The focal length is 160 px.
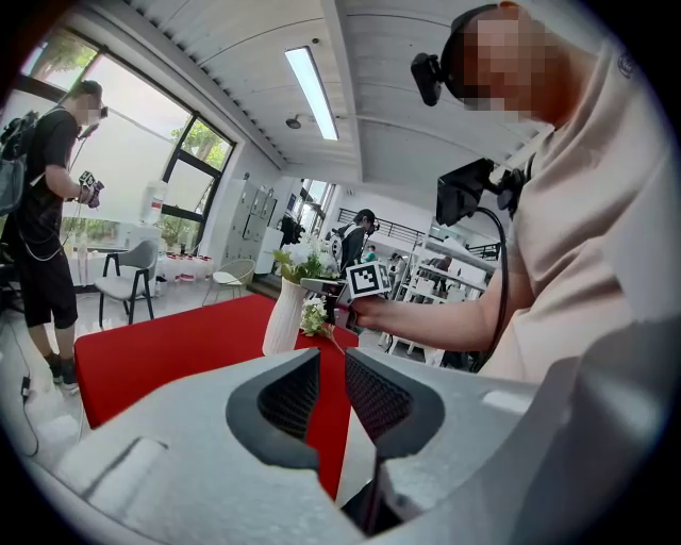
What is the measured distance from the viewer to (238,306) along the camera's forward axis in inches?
25.45

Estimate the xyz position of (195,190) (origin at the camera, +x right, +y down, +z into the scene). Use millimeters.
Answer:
(-2401, -1341, 2037)

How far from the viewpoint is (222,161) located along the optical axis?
2.253 m

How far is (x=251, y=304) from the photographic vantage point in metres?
0.706

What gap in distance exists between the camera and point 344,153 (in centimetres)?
251.6

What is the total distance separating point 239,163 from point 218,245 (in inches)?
60.01

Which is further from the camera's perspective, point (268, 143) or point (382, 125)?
point (268, 143)

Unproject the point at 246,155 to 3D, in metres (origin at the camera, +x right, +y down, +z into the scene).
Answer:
(-1.670, -2.090, 2.378)

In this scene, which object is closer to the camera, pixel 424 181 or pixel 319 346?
pixel 319 346

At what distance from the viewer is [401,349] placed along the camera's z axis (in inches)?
93.57

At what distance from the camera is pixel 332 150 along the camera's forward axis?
2.506 m

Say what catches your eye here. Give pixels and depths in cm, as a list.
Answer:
- vase (282, 316): 40.0 cm

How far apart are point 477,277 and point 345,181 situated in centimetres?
507.5

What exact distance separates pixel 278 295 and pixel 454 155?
3.652m

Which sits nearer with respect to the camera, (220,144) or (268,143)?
(220,144)

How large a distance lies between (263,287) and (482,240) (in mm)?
8908

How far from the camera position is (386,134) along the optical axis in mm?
1740

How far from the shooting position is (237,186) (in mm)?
2212
